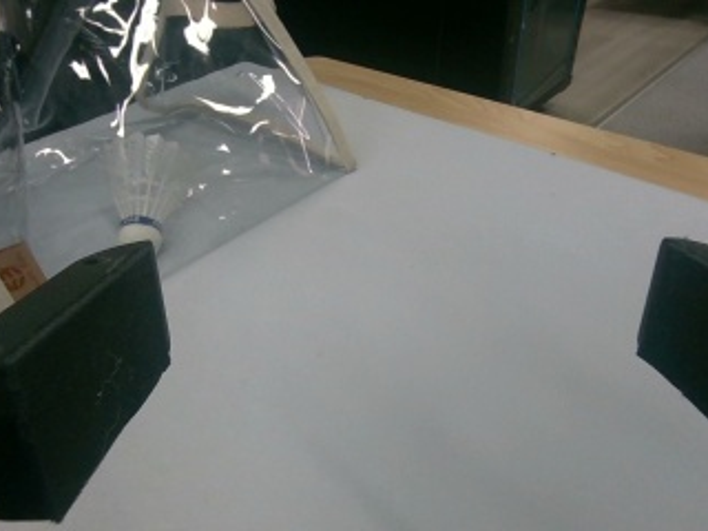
**i need the depth for pixel (116, 445)
Answer in inches. Leave out the unit.**
8.7

**Report the point-to-point distance between pixel (120, 397) and the shuttlecock @ (142, 189). Answer in inches. Leave out the unit.**
10.9

**Measure the bag @ (34, 142) to pixel (481, 204), straight line. Answer in inches. Leave out the unit.**
14.5

**Tell me how far into the scene pixel (481, 204) sits, measured from the camera. Answer in inches. Leave out the unit.**
13.0

**Give me the depth of the shuttlecock @ (142, 189). Answer in inches. Leave out the unit.**
12.6

**depth of the bag @ (34, 142)
Answer in inches. Leave out the unit.**
16.0

**Quick one: depth of pixel (244, 372), in inches? Leave out the unit.**
9.6

